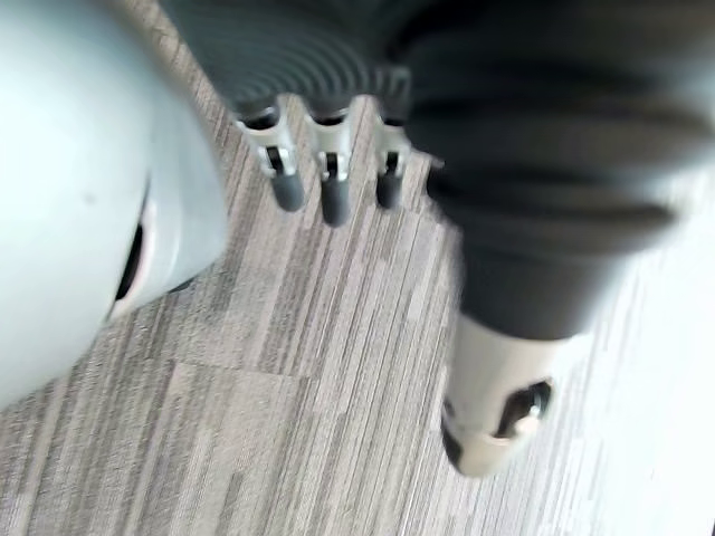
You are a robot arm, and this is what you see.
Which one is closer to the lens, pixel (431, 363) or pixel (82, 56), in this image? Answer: pixel (82, 56)
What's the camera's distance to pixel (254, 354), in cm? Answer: about 60.9 cm
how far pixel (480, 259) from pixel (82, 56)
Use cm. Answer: about 17.9 cm
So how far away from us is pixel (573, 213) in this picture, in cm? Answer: about 9.3 cm
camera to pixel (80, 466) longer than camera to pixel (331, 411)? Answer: no
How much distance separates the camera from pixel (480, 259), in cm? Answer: about 11.8 cm
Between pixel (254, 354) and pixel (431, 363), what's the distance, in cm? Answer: about 41.2 cm
